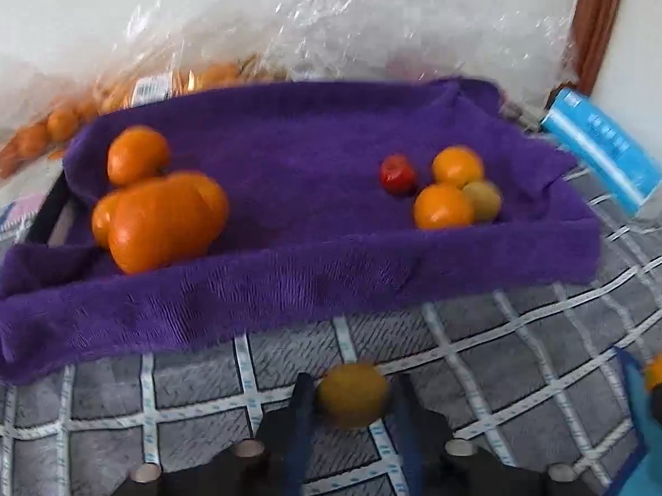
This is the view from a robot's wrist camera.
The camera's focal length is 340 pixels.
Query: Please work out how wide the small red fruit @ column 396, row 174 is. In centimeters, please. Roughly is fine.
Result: 2 centimeters
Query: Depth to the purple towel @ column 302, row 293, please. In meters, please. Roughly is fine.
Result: 0.13 meters
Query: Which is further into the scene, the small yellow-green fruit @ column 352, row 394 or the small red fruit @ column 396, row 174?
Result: the small red fruit
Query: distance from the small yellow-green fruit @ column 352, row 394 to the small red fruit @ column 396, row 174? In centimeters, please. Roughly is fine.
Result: 13 centimeters
